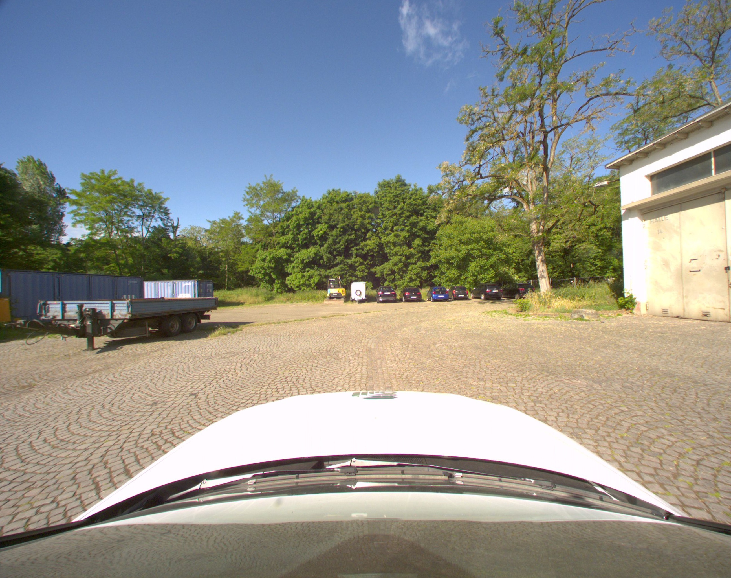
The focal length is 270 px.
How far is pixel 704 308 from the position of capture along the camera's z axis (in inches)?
312

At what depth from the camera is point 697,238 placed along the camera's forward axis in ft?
26.4

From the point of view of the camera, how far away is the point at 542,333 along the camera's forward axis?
7356mm

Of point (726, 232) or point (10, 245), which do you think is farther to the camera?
point (10, 245)

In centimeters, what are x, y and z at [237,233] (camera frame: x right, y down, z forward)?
(-2138, -854, 4397)

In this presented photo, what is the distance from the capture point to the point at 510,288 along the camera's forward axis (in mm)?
27927

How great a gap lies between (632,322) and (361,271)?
32129 millimetres

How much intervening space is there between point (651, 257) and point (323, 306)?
20466 millimetres

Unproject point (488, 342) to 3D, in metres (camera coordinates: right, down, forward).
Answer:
(2.92, 1.36, 6.78)

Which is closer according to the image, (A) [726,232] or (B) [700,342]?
(B) [700,342]

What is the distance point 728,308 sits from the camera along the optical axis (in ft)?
24.3

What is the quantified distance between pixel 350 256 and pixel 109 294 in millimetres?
28897

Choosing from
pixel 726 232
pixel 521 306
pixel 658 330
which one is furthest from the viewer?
pixel 521 306

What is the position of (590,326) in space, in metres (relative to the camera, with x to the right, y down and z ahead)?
(6.47, 1.13, 8.06)

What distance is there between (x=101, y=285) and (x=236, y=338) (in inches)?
513

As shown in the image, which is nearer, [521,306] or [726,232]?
[726,232]

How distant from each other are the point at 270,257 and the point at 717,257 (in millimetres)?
38140

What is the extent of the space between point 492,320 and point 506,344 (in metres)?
5.06

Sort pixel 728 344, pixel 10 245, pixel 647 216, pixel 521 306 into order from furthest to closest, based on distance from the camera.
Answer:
pixel 10 245, pixel 521 306, pixel 647 216, pixel 728 344

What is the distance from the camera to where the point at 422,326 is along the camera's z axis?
33.4 ft

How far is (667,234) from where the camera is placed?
349 inches

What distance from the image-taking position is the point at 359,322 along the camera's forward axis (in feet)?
40.2

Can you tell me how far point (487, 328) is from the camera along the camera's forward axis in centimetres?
895
